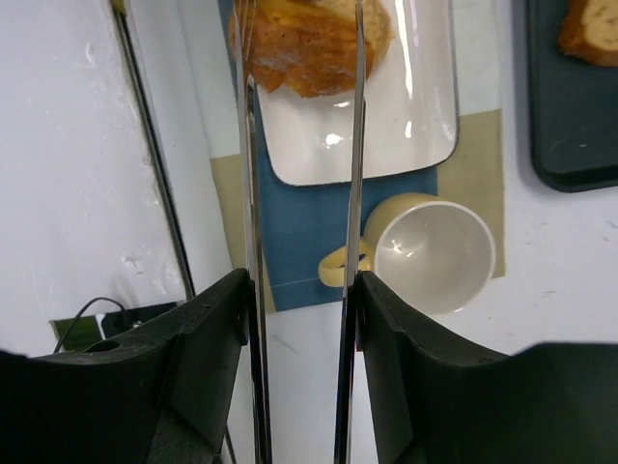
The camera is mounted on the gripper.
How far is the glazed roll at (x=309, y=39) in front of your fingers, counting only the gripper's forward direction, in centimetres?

Estimated 17.1 centimetres.

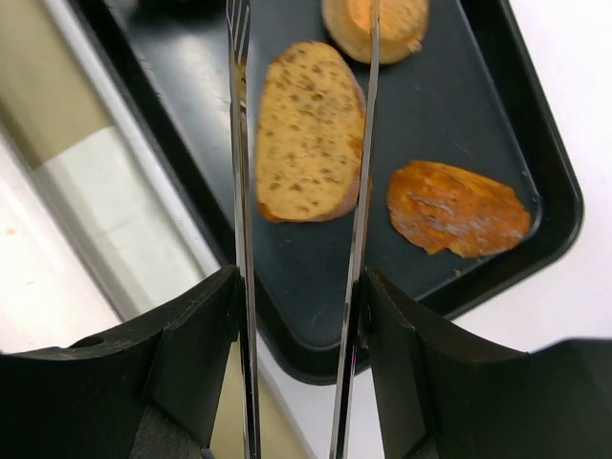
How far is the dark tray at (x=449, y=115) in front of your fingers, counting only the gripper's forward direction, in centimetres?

Estimated 14.9 centimetres.

